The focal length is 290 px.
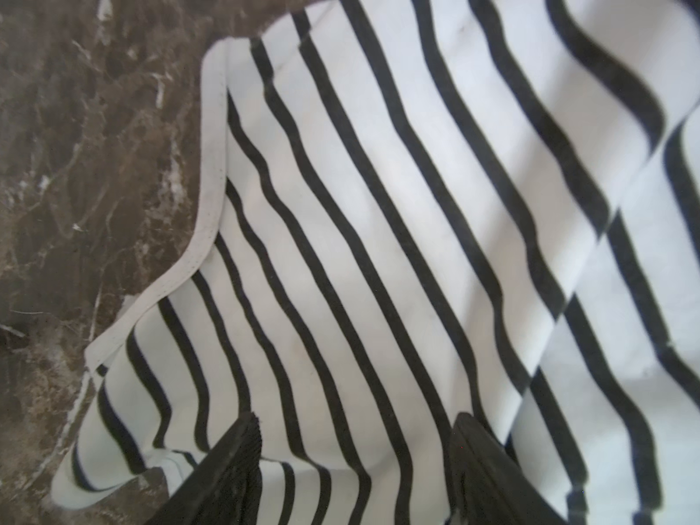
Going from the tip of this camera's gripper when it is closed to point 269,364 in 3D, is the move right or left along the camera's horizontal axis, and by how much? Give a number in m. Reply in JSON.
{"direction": "left", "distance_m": 0.037}

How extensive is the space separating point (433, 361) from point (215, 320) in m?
0.098

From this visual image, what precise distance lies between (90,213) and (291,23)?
13.8cm

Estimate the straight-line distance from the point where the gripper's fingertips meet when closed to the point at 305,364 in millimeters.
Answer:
37

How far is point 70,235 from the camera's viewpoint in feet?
0.542

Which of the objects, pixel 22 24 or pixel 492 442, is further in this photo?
pixel 22 24

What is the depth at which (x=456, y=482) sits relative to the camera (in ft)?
0.302

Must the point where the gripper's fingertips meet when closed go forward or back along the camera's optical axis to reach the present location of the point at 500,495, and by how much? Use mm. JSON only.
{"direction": "back", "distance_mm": 31}

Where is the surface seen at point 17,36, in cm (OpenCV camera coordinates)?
(-18.4, -11.7, 16.6)

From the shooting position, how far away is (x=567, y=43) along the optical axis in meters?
0.078

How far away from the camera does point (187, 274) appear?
0.140 meters

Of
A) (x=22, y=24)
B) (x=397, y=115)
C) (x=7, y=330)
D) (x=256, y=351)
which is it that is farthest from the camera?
(x=7, y=330)

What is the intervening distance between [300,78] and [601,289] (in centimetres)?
12.3

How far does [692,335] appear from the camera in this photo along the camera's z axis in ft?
0.262

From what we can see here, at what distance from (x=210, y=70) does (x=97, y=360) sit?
15.5cm

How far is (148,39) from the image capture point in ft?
0.454

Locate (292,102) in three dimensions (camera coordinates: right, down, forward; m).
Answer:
(-0.022, -0.059, 0.116)

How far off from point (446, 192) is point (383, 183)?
2.3 cm

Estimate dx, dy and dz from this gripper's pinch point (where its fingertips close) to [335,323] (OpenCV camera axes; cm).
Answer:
(-0.8, -2.7, 2.3)

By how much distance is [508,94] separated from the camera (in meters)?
0.087

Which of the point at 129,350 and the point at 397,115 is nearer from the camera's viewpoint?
the point at 397,115

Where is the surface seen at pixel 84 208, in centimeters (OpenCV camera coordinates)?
(-14.2, -2.7, 16.0)

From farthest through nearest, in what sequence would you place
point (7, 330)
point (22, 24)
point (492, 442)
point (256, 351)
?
point (7, 330) → point (22, 24) → point (256, 351) → point (492, 442)

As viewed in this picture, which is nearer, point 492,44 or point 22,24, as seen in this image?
point 492,44

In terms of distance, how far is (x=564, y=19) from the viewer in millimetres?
78

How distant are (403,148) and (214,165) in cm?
8.4

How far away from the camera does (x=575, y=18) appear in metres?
0.077
